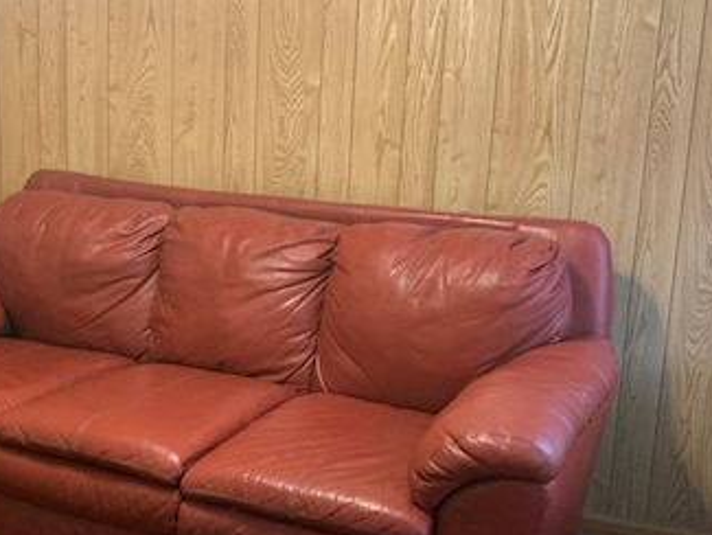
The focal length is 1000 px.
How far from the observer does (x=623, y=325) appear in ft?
9.22

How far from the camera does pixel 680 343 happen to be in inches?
109

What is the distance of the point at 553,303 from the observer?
2463mm

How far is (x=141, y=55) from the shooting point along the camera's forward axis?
3211mm

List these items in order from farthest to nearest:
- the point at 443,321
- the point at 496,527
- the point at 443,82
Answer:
the point at 443,82
the point at 443,321
the point at 496,527

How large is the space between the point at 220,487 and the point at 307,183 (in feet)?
4.21

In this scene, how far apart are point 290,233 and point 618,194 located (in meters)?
0.90

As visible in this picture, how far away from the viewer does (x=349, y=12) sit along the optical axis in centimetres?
296

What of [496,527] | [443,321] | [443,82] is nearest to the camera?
[496,527]

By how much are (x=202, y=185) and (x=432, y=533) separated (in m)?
1.65

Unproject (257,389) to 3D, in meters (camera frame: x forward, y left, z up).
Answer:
(2.56, 0.25, -0.31)

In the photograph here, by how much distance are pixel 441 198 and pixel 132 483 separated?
1278 millimetres

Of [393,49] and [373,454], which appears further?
[393,49]

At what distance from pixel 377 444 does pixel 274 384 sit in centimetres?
52

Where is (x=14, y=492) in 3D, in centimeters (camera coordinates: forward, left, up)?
(227, 79, -52)

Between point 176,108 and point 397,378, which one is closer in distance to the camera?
point 397,378

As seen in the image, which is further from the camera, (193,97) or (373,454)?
(193,97)

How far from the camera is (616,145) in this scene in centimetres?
276

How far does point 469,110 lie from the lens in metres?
2.88

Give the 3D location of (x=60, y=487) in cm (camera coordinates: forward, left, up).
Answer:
(221, 66, -49)

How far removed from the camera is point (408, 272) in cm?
253

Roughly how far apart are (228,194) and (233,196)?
0.03 meters

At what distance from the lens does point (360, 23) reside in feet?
9.69
